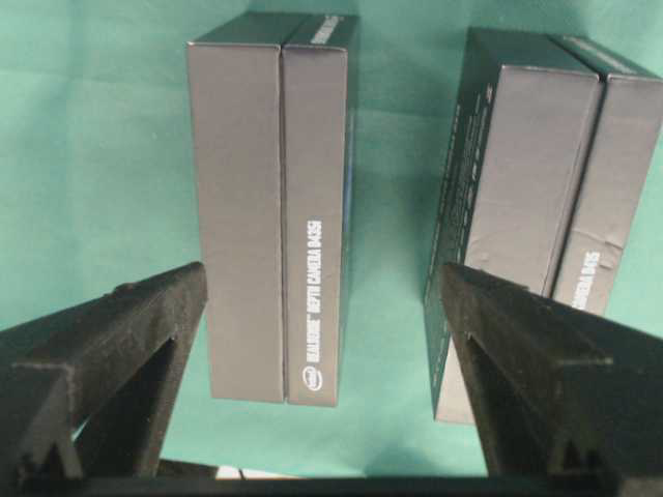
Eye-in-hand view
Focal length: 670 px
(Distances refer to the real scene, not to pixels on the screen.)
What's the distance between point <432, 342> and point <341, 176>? Looks like 0.111 meters.
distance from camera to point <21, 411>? It's 0.083 meters away.
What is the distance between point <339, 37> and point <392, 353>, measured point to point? Looks like 0.191 meters.
